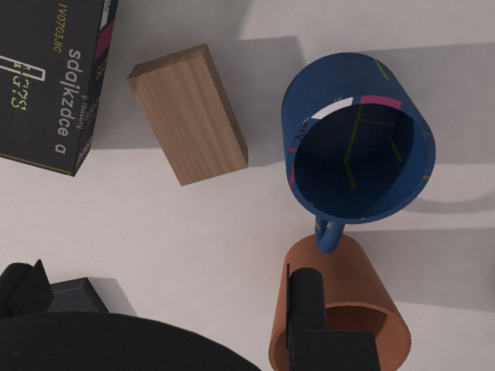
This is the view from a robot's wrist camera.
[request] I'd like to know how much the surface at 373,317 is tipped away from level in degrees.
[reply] 80
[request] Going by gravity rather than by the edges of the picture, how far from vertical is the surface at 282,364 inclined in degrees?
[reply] 10
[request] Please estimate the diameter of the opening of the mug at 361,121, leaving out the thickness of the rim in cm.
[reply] 6.7
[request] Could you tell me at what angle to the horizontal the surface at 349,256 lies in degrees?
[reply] 80
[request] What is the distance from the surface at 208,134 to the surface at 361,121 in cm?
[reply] 9.3
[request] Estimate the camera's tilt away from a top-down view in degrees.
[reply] 34
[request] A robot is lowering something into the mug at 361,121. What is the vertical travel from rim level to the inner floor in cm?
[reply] 5.9
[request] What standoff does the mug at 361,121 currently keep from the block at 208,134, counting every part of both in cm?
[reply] 2.5
